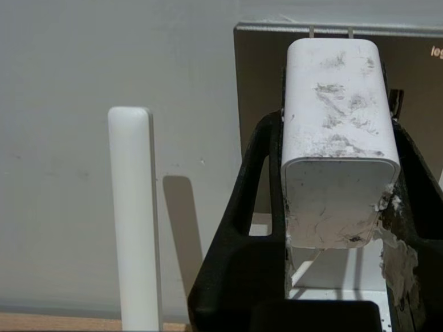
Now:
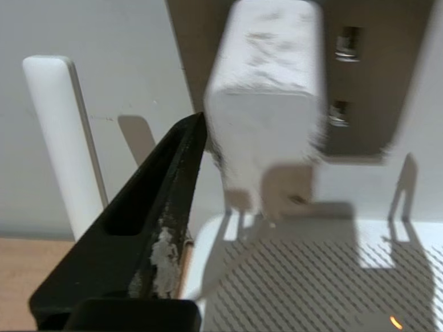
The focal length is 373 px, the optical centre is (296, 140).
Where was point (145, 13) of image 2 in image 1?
[211, 73]
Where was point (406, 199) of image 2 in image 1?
out of view
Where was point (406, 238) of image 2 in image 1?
out of view
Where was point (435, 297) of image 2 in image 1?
out of view
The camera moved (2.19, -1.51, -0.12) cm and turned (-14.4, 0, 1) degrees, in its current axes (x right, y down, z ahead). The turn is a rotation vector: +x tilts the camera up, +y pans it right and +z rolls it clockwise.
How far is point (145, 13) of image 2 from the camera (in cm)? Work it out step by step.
Same point in image 1: (211, 73)
Lens distortion: small
Without the rotation = (211, 73) rotated by (14.4, 0, -1) degrees = (202, -29)
Disparity in x = 202 - 145 = 57 px
Pixels from centre = 202 - 296 = -94 px
Depth = (focal length × move right - pixels from centre × move ahead) / disparity = (373 × 2.19 - (-94) × (-0.12)) / 57 = (816.87 - 11.28) / 57 = 805.59 / 57 = 14.1 cm
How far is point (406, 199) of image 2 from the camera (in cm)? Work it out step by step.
Same point in image 1: out of view, so can't triangulate
Depth by eye ≈ 21.0 cm
